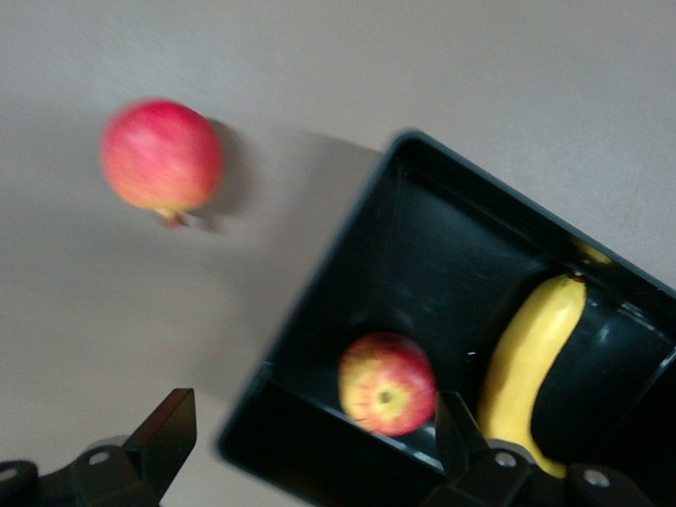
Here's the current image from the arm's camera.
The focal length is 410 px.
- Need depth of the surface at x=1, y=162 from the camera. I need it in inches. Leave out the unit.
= 12.9
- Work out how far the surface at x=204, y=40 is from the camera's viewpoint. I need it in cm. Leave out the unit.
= 30.5
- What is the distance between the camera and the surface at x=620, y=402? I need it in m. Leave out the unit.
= 0.357
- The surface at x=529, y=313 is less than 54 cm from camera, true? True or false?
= true
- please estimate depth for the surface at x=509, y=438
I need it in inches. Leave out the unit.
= 12.8
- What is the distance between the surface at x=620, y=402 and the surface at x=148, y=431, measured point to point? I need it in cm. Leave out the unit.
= 39.3
